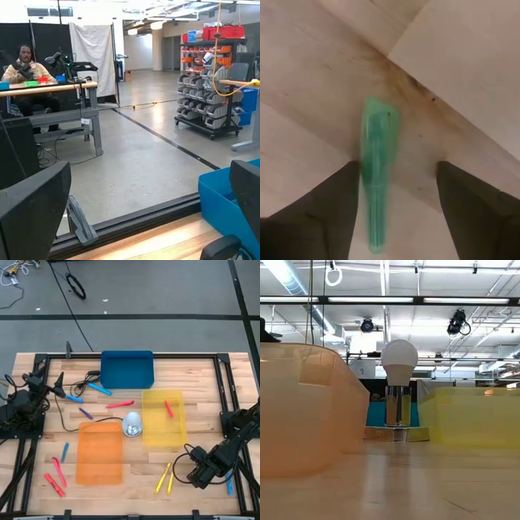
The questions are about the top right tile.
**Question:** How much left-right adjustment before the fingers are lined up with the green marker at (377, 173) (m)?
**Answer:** 0.011 to the left

